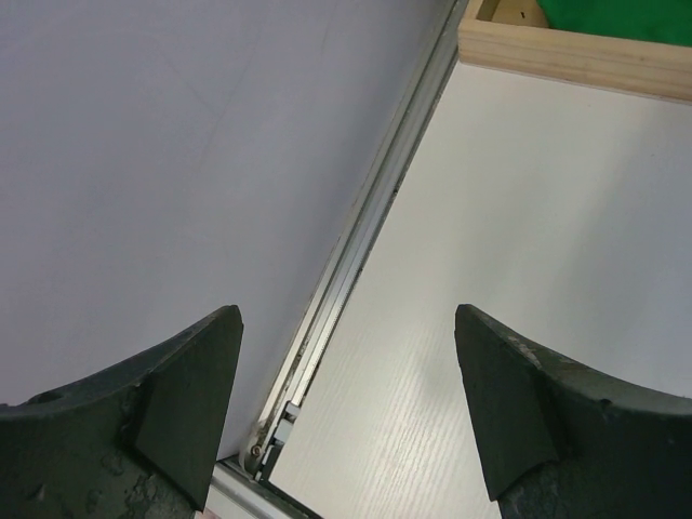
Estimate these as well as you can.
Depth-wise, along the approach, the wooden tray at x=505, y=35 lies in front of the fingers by 0.352 metres.
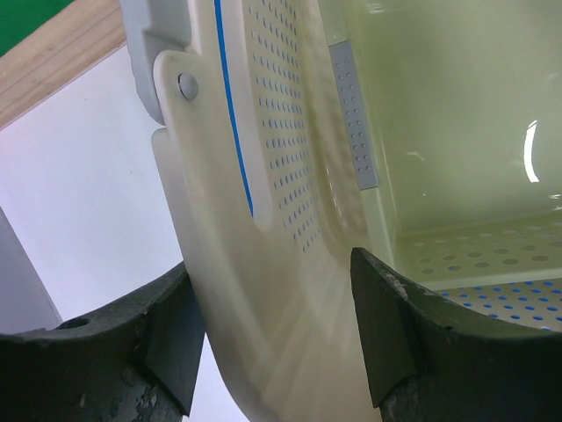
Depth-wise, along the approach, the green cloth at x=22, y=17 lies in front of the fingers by 0.233 metres.
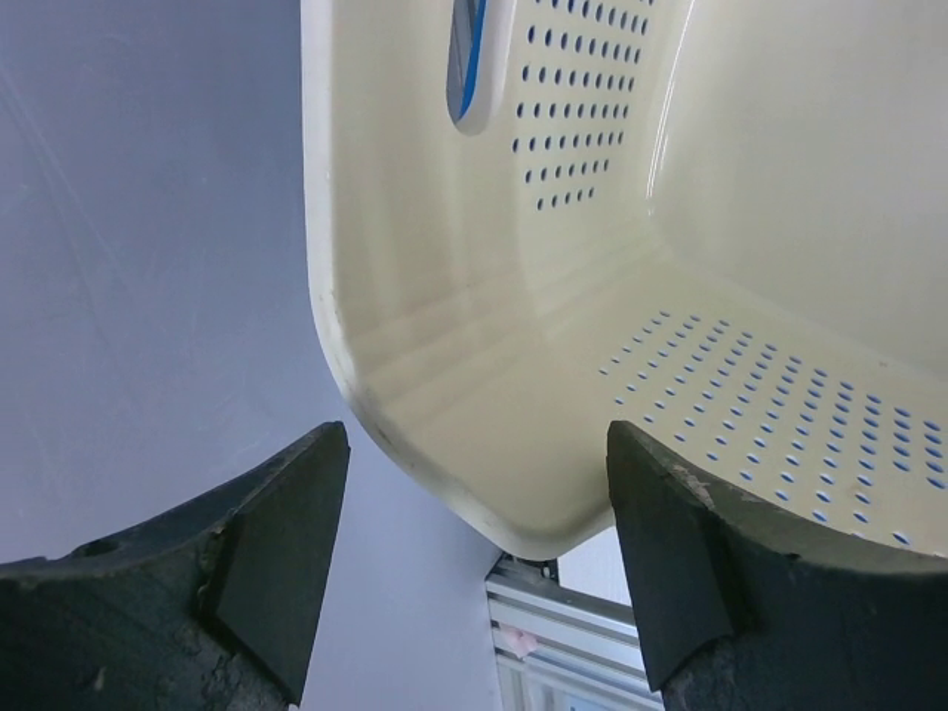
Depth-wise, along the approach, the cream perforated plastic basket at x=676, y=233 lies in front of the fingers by 0.141 metres.
